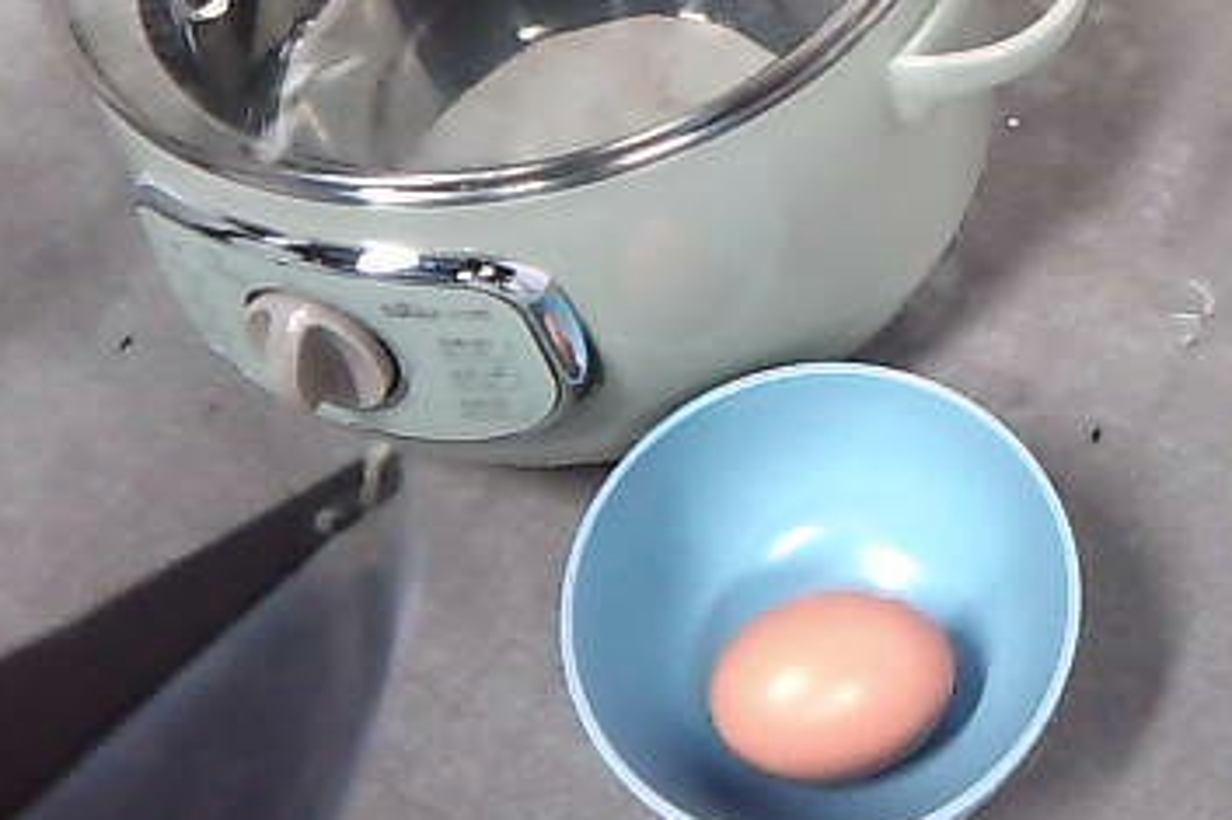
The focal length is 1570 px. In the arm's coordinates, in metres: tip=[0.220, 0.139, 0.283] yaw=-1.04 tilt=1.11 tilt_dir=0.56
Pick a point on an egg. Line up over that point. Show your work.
Egg: pixel (832, 682)
Spot straight below the gripper: below the image
Gap right in the image ≈ -0.015 m
Gap up in the image ≈ 0.091 m
Image right, in the arm's axes = (cos(yaw), sin(yaw)) = (cos(-1.04), sin(-1.04)) = (0.506, -0.862)
Image up, in the arm's axes = (-sin(yaw), cos(yaw)) = (0.862, 0.506)
Move = gap right · image right + gap up · image up = -0.015 · (0.506, -0.862) + 0.091 · (0.862, 0.506) = (0.071, 0.059) m
New position = tip + move = (0.220, 0.139) + (0.071, 0.059) = (0.291, 0.198) m
Length of the move = √(0.071² + 0.059²) = 0.092 m
Lined up before moving (within 0.02 m)? 0.092 ≥ 0.02, so no
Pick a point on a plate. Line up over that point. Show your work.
Plate: pixel (622, 546)
Spot straight below the gripper: below the image
Gap right in the image ≈ -0.068 m
Gap up in the image ≈ 0.126 m
Image right, in the arm's axes = (cos(yaw), sin(yaw)) = (cos(-1.04), sin(-1.04)) = (0.506, -0.862)
Image up, in the arm's axes = (-sin(yaw), cos(yaw)) = (0.862, 0.506)
Move = gap right · image right + gap up · image up = -0.068 · (0.506, -0.862) + 0.126 · (0.862, 0.506) = (0.074, 0.122) m
New position = tip + move = (0.220, 0.139) + (0.074, 0.122) = (0.294, 0.261) m
Length of the move = √(0.074² + 0.122²) = 0.143 m
Lined up before moving (within 0.02 m)? 0.143 ≥ 0.02, so no
